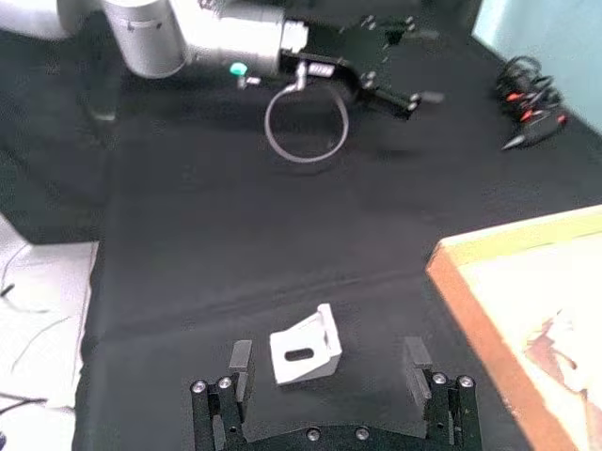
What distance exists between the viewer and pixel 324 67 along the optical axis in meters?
0.322

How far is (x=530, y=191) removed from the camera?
39.8 centimetres

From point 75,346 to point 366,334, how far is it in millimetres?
1010

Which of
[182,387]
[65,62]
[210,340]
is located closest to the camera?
[182,387]

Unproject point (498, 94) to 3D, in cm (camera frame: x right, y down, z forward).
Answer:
(28.3, -18.9, 52.6)

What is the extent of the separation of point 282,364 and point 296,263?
91 millimetres

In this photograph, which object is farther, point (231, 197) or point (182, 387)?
point (231, 197)

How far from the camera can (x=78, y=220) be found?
1.133 metres

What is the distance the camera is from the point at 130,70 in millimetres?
507

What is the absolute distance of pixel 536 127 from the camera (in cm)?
44.1

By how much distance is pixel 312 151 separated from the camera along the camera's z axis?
41.7 cm

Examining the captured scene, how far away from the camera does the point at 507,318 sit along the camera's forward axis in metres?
0.292

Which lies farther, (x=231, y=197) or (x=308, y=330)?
(x=231, y=197)

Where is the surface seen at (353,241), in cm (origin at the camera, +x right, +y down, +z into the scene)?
(4.8, 1.4, 33.7)

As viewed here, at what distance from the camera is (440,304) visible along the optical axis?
0.981 feet

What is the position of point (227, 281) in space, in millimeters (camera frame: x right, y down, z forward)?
(-60, 45, 303)

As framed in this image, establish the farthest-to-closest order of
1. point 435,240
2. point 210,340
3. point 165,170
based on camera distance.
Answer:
point 165,170 > point 435,240 > point 210,340

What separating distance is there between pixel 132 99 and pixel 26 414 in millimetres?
875

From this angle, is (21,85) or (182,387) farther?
(21,85)

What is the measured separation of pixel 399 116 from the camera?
0.333 meters

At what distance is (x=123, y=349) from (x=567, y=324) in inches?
12.58

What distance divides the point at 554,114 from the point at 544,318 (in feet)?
0.946

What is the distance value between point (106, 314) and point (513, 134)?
0.489m
